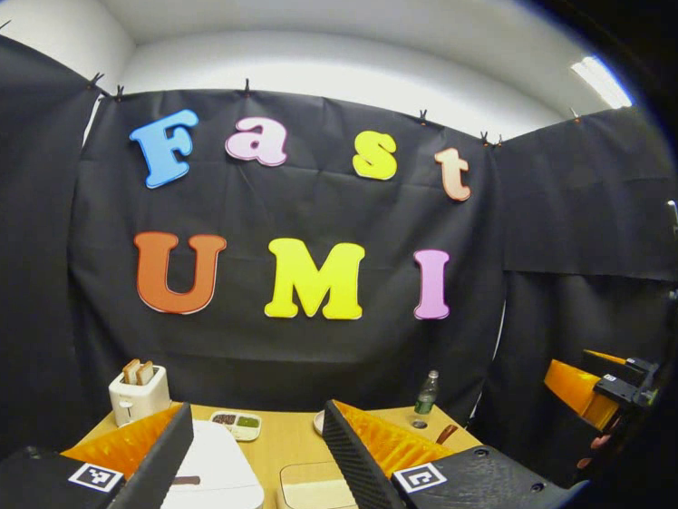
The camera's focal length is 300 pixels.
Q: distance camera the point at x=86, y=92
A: 61.1 centimetres
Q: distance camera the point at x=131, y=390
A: 48.1 centimetres
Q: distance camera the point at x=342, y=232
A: 100.3 centimetres
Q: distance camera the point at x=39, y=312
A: 49.5 centimetres
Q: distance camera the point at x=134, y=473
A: 4.9 centimetres
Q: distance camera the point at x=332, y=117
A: 102.6 centimetres
